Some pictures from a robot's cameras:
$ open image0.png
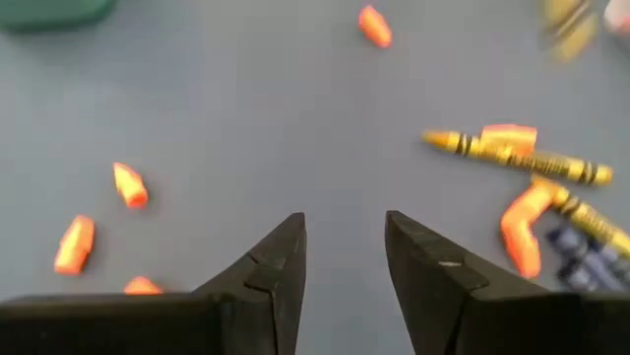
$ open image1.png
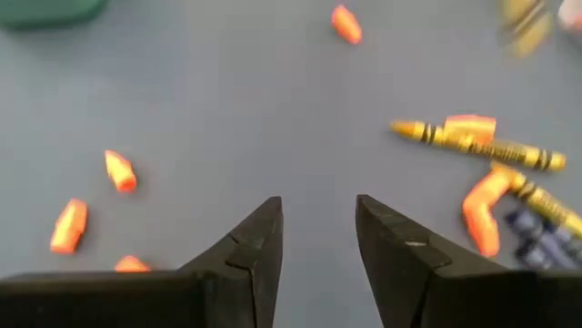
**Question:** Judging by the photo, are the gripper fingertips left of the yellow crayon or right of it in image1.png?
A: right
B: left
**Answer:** B

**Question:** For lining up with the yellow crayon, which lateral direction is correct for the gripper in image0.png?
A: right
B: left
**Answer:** A

